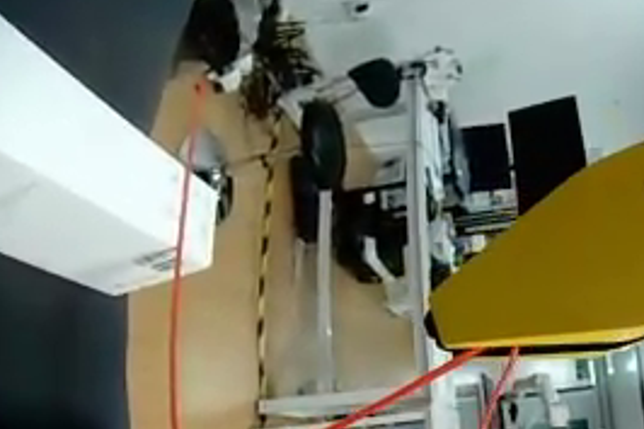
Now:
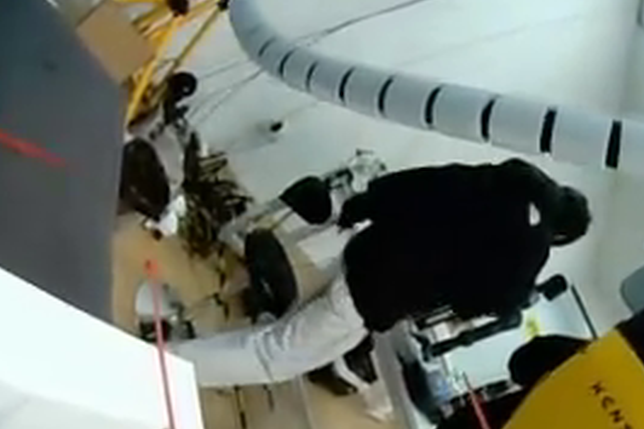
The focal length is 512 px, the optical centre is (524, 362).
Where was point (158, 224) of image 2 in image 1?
[221, 77]
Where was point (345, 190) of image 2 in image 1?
[415, 82]
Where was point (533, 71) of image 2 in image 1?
[632, 15]
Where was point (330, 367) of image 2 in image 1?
[360, 249]
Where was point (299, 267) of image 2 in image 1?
[352, 146]
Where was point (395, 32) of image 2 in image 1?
out of view
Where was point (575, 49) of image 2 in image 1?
out of view
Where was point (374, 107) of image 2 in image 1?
out of view
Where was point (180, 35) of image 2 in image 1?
out of view
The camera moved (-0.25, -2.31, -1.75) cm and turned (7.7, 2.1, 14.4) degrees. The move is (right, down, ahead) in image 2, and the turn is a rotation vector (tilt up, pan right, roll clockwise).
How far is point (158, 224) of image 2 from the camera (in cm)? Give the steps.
Same point in image 1: (221, 77)
Lens distortion: too large to triangulate
Depth by eye: about 155.4 cm
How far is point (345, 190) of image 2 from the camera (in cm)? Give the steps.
Same point in image 1: (415, 82)
Lens distortion: too large to triangulate
Depth by eye: about 212.2 cm
